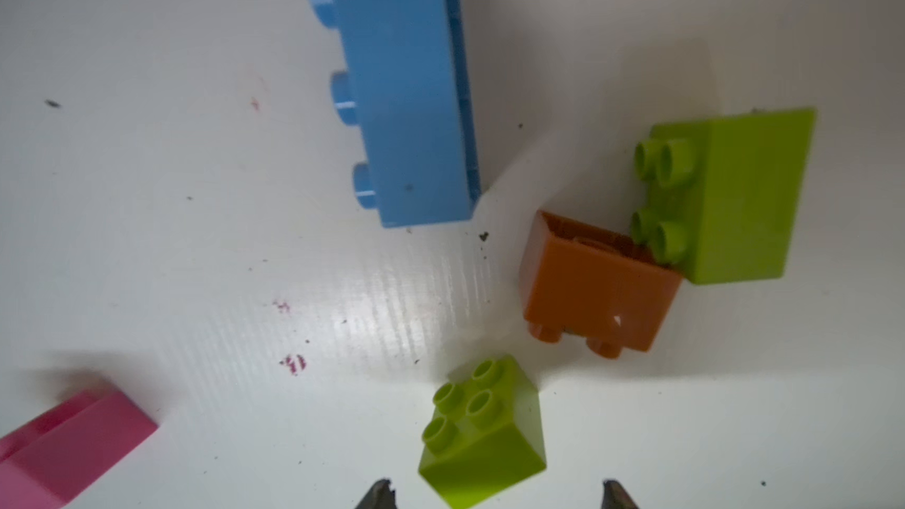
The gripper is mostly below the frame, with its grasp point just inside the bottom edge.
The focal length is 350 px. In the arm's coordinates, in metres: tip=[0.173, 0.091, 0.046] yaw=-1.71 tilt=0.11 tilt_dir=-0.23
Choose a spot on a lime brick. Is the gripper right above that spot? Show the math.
Lime brick: pixel (484, 433)
Where the gripper would land: (497, 489)
Offset right in the image ≈ -0.004 m
Offset up in the image ≈ 0.018 m
Image right, in the arm's axes = (cos(yaw), sin(yaw)) = (cos(-1.71), sin(-1.71)) = (-0.139, -0.990)
Image up, in the arm's axes = (-sin(yaw), cos(yaw)) = (0.990, -0.139)
Move = offset right × image right + offset up × image up = -0.004 × (-0.139, -0.990) + 0.018 × (0.990, -0.139) = (0.018, 0.001) m
Target = tip + move = (0.173, 0.091) + (0.018, 0.001) = (0.191, 0.092) m
Distance to move = √(0.018² + 0.001²) = 0.018 m
Lined up (within 0.02 m)? 0.018 < 0.02, so yes
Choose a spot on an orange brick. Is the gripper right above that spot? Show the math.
Orange brick: pixel (599, 286)
Where the gripper would land: (497, 489)
Offset right in the image ≈ 0.022 m
Offset up in the image ≈ 0.057 m
Image right, in the arm's axes = (cos(yaw), sin(yaw)) = (cos(-1.71), sin(-1.71)) = (-0.139, -0.990)
Image up, in the arm's axes = (-sin(yaw), cos(yaw)) = (0.990, -0.139)
Move = offset right × image right + offset up × image up = 0.022 × (-0.139, -0.990) + 0.057 × (0.990, -0.139) = (0.053, -0.030) m
Target = tip + move = (0.173, 0.091) + (0.053, -0.030) = (0.226, 0.061) m
Distance to move = √(0.053² + (-0.030)²) = 0.061 m
Lined up (within 0.02 m)? 0.061 ≥ 0.02, so no
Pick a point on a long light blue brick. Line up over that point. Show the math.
Long light blue brick: pixel (416, 105)
Where the gripper would land: (497, 489)
Offset right in the image ≈ -0.017 m
Offset up in the image ≈ 0.091 m
Image right, in the arm's axes = (cos(yaw), sin(yaw)) = (cos(-1.71), sin(-1.71)) = (-0.139, -0.990)
Image up, in the arm's axes = (-sin(yaw), cos(yaw)) = (0.990, -0.139)
Move = offset right × image right + offset up × image up = -0.017 × (-0.139, -0.990) + 0.091 × (0.990, -0.139) = (0.092, 0.004) m
Target = tip + move = (0.173, 0.091) + (0.092, 0.004) = (0.265, 0.095) m
Distance to move = √(0.092² + 0.004²) = 0.092 m
Lined up before moving (within 0.02 m)? 0.092 ≥ 0.02, so no
